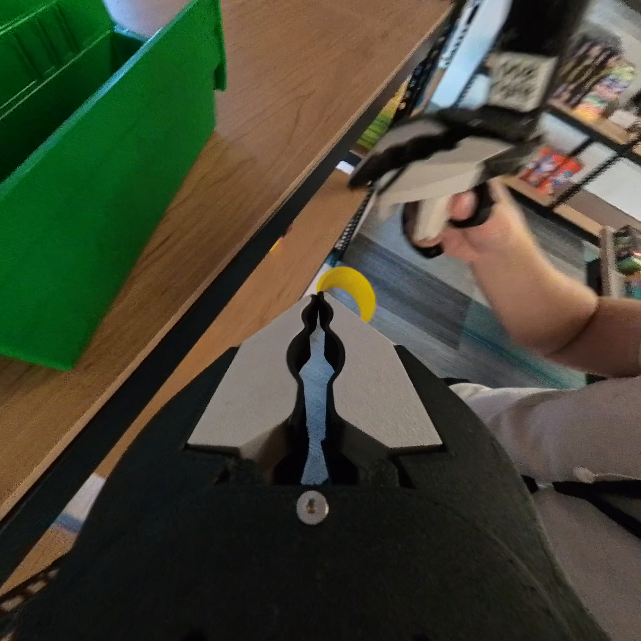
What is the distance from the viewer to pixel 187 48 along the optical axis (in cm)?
18.4

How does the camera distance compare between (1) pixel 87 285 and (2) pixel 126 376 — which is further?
(2) pixel 126 376

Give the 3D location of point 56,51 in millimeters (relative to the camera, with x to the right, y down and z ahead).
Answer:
(-188, -192, 192)

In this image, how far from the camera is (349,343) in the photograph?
9.8cm

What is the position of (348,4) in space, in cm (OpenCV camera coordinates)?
(4.9, -56.7, 48.3)

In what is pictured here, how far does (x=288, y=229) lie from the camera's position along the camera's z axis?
0.88 meters

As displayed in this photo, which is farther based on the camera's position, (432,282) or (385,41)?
(432,282)

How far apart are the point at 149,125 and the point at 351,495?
22.5 cm

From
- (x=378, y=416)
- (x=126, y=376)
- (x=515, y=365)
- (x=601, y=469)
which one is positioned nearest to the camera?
(x=378, y=416)

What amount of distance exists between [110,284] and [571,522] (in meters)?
0.39

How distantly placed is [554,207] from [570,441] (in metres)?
3.04

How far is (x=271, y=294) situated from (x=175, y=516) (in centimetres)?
76.5

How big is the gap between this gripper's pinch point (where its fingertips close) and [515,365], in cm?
205.8

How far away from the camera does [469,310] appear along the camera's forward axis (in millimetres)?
1838

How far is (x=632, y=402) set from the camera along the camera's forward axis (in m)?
0.23

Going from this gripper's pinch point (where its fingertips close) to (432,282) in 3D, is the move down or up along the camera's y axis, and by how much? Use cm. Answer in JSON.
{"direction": "up", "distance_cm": 24.5}

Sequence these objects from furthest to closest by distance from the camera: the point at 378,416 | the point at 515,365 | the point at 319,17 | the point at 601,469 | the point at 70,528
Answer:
the point at 515,365 → the point at 70,528 → the point at 319,17 → the point at 601,469 → the point at 378,416

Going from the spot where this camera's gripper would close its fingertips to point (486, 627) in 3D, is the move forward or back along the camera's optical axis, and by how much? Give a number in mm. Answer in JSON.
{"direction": "back", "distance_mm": 115}

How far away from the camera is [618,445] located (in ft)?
0.70

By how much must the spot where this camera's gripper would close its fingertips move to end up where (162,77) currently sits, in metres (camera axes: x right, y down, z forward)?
(-0.097, -0.136, 0.014)

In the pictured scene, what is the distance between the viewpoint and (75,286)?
0.15 metres

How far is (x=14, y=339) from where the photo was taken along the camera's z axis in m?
0.12

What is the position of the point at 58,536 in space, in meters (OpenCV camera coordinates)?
(-0.486, 0.399, 0.498)

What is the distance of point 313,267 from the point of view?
87.1 cm

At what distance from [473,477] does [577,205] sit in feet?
12.07

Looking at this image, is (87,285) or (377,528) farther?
(87,285)

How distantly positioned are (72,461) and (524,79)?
0.39 m
